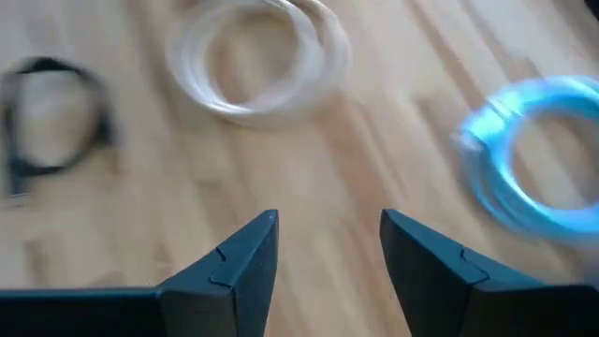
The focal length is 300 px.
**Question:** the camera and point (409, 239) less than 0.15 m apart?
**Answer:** yes

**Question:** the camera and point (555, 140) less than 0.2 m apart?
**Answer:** no

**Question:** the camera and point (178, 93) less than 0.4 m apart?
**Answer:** yes

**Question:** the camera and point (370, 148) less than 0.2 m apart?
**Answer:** no

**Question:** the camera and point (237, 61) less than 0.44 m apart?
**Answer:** yes

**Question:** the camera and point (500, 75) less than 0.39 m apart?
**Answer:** yes

